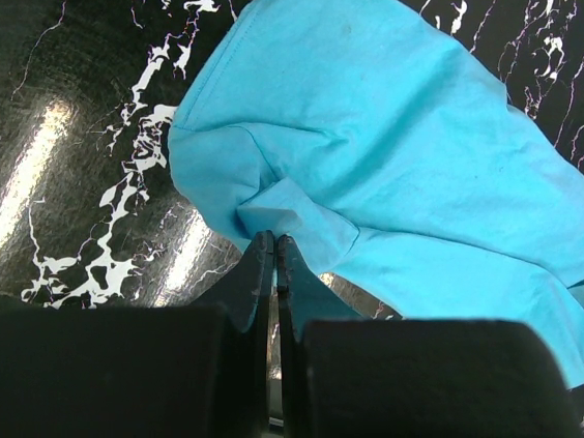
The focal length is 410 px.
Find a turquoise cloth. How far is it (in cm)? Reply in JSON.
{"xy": [339, 126], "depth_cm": 29.9}
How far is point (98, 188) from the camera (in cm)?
26.3
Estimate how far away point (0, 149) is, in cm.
24.1
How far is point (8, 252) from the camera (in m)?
0.25
